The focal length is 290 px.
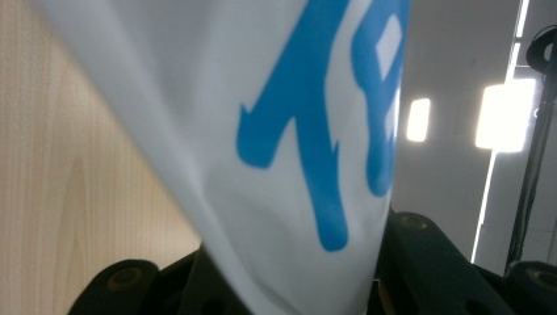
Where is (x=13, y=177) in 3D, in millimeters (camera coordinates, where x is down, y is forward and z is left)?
(10, 143, 133)

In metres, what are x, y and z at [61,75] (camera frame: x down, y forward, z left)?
(-0.047, 0.164, 0.126)

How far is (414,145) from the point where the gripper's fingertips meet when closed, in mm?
1536

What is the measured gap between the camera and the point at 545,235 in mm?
1704

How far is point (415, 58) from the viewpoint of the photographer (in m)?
1.348

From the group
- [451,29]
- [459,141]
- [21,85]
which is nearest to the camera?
[21,85]

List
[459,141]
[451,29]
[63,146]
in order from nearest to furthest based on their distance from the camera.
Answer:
[63,146], [451,29], [459,141]

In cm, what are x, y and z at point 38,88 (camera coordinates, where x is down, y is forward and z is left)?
(-3.7, 15.0, 12.7)

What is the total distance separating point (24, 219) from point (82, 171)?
0.045m

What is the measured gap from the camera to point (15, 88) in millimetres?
138

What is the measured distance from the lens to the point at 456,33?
1.318 metres

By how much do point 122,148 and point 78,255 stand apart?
85 mm

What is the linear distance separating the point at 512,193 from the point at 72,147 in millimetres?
2024

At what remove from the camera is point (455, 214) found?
1.579m

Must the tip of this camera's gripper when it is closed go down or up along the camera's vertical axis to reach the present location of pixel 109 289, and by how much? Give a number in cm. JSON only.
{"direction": "down", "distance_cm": 2.0}

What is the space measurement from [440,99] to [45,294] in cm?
159.6

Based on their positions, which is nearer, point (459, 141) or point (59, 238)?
point (59, 238)

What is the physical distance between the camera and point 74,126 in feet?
0.585

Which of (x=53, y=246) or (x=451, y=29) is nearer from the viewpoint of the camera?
(x=53, y=246)

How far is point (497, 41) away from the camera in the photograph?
1.327 meters

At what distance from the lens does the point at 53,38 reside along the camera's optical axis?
156 millimetres

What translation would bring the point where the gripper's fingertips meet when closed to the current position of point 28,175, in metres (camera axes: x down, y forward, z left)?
(0.003, 0.038, 0.142)

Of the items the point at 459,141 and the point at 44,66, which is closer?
the point at 44,66

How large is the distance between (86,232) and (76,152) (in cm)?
6.1

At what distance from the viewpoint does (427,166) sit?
59.44 inches

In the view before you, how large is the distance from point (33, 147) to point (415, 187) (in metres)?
1.651

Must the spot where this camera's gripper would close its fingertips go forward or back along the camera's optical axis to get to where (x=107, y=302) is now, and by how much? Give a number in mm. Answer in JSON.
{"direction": "back", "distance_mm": 59}
